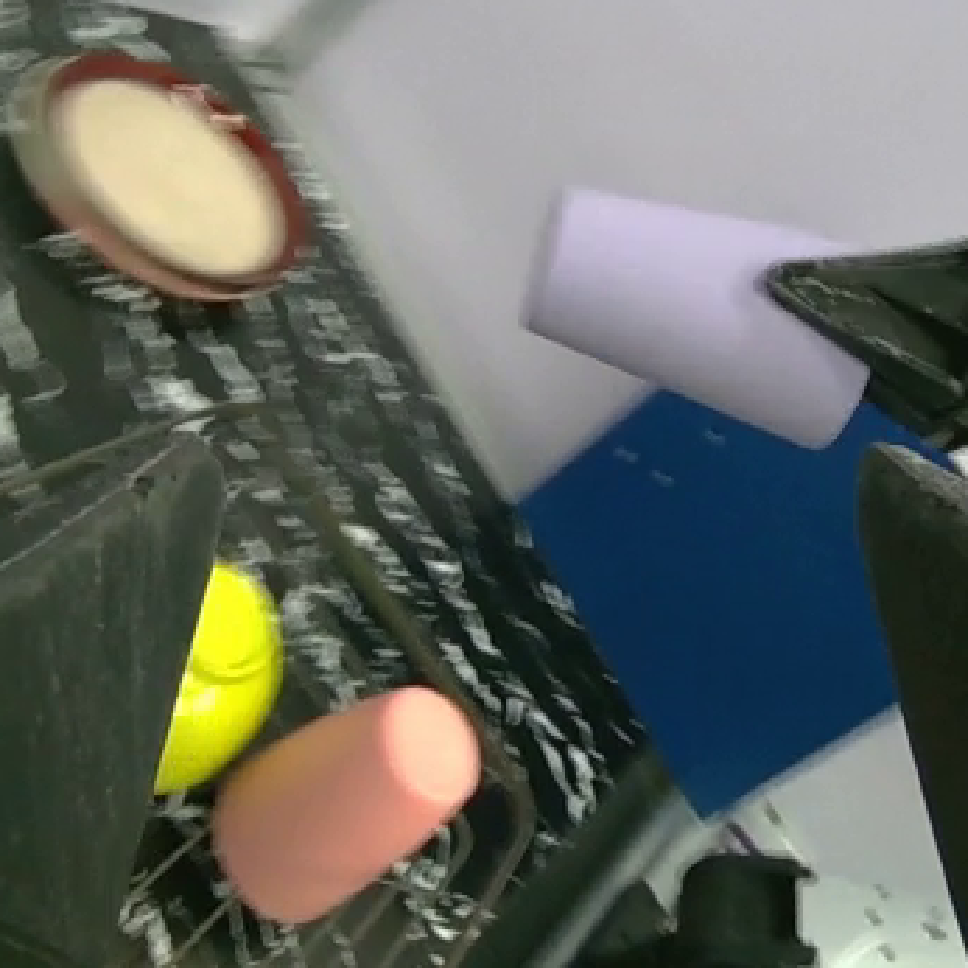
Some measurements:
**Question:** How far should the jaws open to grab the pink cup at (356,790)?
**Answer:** 6.9 centimetres

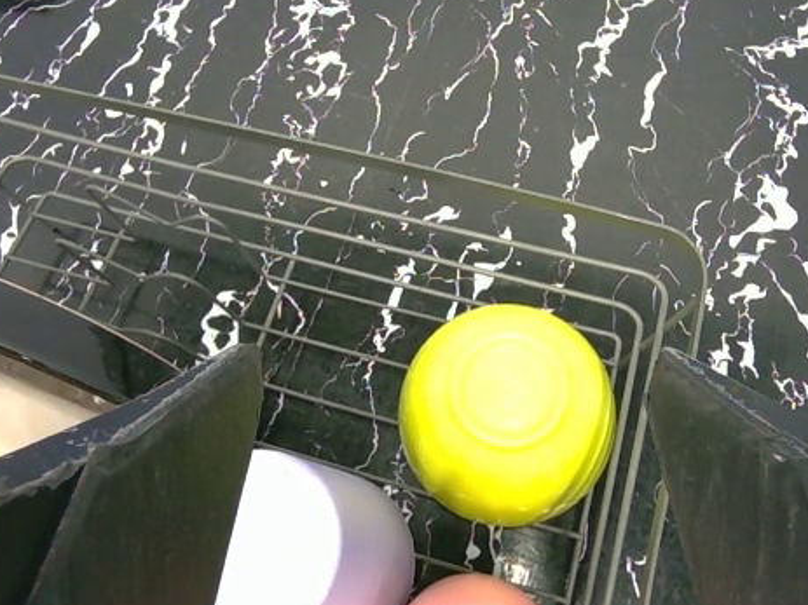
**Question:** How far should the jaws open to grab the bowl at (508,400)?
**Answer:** 10.0 centimetres

